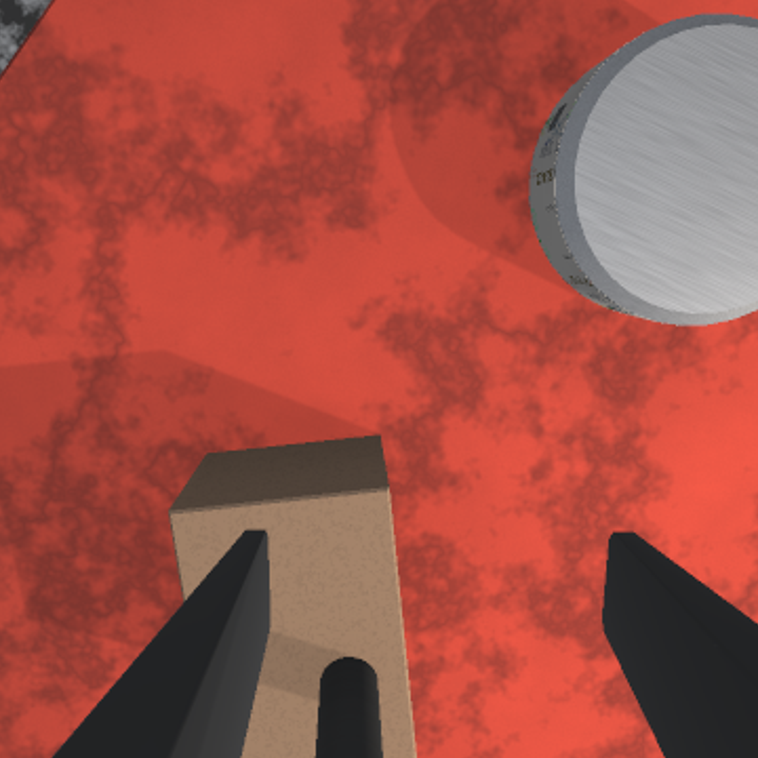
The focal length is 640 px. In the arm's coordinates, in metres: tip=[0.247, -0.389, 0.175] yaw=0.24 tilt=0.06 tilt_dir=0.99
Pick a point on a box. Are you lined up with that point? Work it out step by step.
Box: at (310, 584)
Where the gripper would land: (389, 398)
Gap right in the picture ≈ -0.024 m
Gap up in the picture ≈ -0.040 m
Picture right, in the arm's axes = (cos(yaw), sin(yaw)) = (cos(0.24), sin(0.24)) = (0.971, 0.238)
Picture up, in the arm's axes = (-sin(yaw), cos(yaw)) = (-0.238, 0.971)
Move = gap right × picture right + gap up × picture up = -0.024 × (0.971, 0.238) + (-0.040) × (-0.238, 0.971) = (-0.014, -0.045) m
Target = tip + move = (0.247, -0.389) + (-0.014, -0.045) = (0.233, -0.434) m
Length of the move = √((-0.014)² + (-0.045)²) = 0.047 m
Lined up (within 0.02 m)? 0.047 ≥ 0.02, so no
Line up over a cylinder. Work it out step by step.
Cylinder: at (348, 752)
Where the gripper would land: (389, 398)
Gap right in the picture ≈ -0.014 m
Gap up in the picture ≈ -0.064 m
Picture right, in the arm's axes = (cos(yaw), sin(yaw)) = (cos(0.24), sin(0.24)) = (0.971, 0.238)
Picture up, in the arm's axes = (-sin(yaw), cos(yaw)) = (-0.238, 0.971)
Move = gap right × picture right + gap up × picture up = -0.014 × (0.971, 0.238) + (-0.064) × (-0.238, 0.971) = (0.002, -0.065) m
Target = tip + move = (0.247, -0.389) + (0.002, -0.065) = (0.249, -0.454) m
Length of the move = √(0.002² + (-0.065)²) = 0.065 m
Already lined up (within 0.02 m)? 0.065 ≥ 0.02, so no
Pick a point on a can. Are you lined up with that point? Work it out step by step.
Can: at (693, 171)
Where the gripper would land: (389, 398)
Gap right in the picture ≈ 0.082 m
Gap up in the picture ≈ 0.073 m
Picture right, in the arm's axes = (cos(yaw), sin(yaw)) = (cos(0.24), sin(0.24)) = (0.971, 0.238)
Picture up, in the arm's axes = (-sin(yaw), cos(yaw)) = (-0.238, 0.971)
Move = gap right × picture right + gap up × picture up = 0.082 × (0.971, 0.238) + 0.073 × (-0.238, 0.971) = (0.062, 0.090) m
Target = tip + move = (0.247, -0.389) + (0.062, 0.090) = (0.309, -0.299) m
Length of the move = √(0.062² + 0.090²) = 0.109 m
Lined up (within 0.02 m)? 0.109 ≥ 0.02, so no
